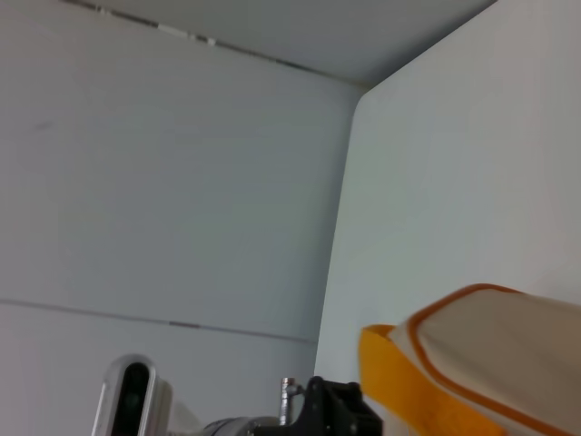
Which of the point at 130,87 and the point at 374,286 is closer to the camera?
the point at 374,286

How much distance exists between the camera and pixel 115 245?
30.19 inches

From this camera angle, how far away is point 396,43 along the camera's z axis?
2.289 ft

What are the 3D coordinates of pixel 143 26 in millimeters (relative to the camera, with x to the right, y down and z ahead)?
(-215, -271, 779)

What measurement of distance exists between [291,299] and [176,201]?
0.227m

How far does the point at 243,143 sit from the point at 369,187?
0.695ft

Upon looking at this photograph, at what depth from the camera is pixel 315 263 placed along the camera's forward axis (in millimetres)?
851

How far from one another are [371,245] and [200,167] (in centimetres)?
28.3

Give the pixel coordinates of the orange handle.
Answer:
(399, 372)

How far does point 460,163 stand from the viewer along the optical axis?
0.524m

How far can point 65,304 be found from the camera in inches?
29.39

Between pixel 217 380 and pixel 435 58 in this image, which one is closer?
pixel 435 58

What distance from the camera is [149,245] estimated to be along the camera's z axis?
2.558 ft

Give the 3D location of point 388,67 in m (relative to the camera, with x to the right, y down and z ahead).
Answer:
(0.128, -0.213, 0.775)

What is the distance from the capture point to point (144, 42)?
77.9 cm

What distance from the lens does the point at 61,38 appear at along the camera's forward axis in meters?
0.748

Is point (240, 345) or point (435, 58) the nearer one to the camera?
point (435, 58)

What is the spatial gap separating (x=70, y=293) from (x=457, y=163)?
1.744 feet
